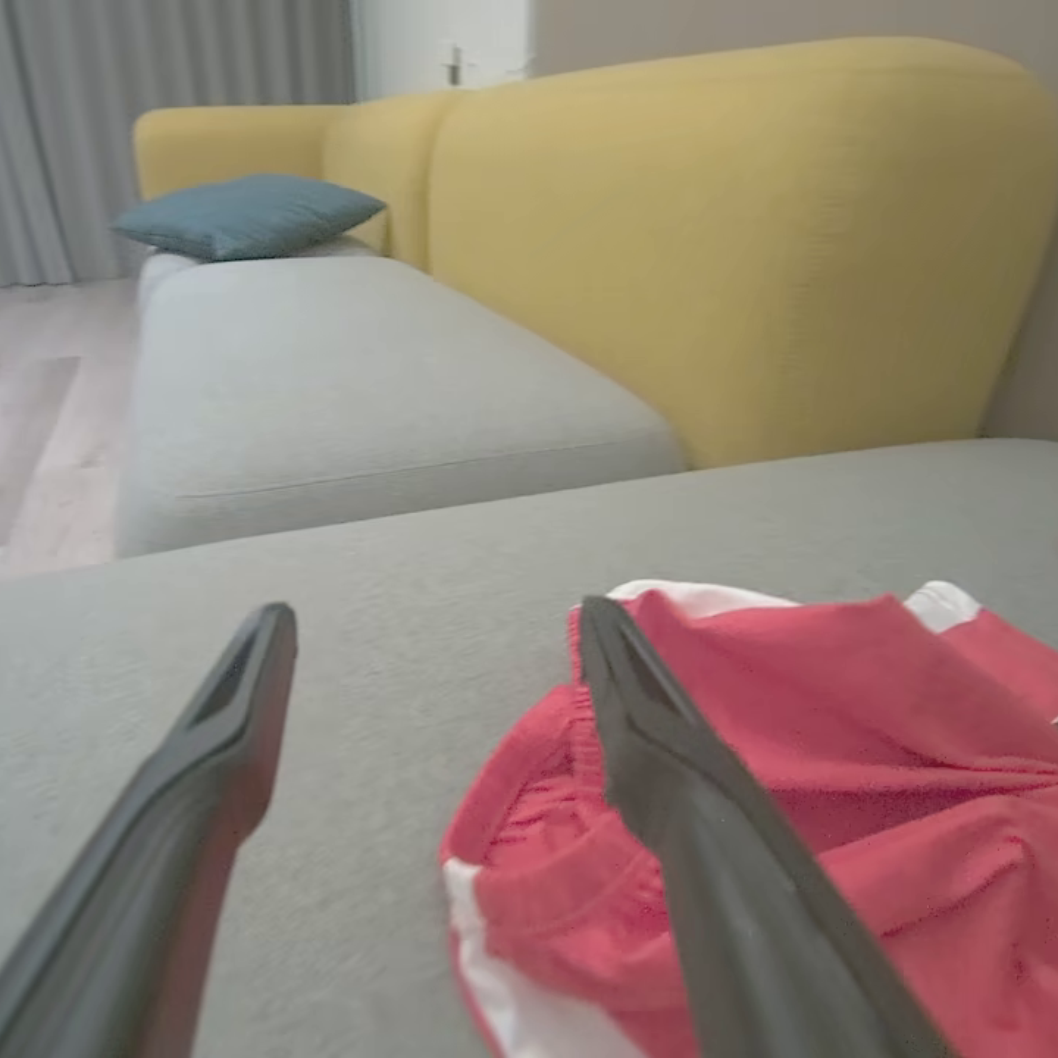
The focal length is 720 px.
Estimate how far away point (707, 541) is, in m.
0.43
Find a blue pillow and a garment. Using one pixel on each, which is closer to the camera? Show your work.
Blue pillow: pixel (266, 215), depth ≈ 157.8 cm
Garment: pixel (1024, 810), depth ≈ 20.9 cm
Comparison: 20.9 < 157.8
Answer: garment
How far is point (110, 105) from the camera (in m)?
3.05
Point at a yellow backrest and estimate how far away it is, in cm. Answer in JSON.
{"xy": [757, 218], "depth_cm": 65.0}
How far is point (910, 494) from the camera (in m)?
0.49
